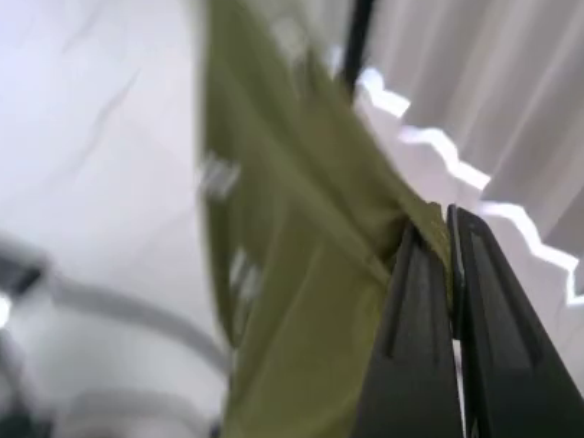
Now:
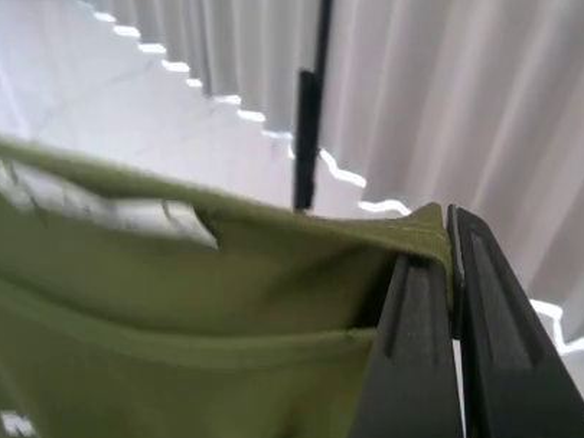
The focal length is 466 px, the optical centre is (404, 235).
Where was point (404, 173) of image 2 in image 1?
[447, 104]
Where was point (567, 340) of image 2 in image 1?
[578, 292]
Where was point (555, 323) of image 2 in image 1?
[570, 275]
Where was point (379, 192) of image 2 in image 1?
[422, 119]
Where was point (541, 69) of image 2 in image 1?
out of view
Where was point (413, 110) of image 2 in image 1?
[463, 40]
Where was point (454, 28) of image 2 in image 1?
out of view
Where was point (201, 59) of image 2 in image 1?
out of view
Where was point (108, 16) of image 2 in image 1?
out of view
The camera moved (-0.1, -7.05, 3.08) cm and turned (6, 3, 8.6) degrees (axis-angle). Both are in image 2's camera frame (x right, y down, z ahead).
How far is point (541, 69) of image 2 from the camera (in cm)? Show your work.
In image 1: out of view, so can't triangulate
Depth by eye ≈ 115.1 cm
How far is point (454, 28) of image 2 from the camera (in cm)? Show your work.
In image 1: out of view, so can't triangulate
Depth by eye ≈ 124.7 cm
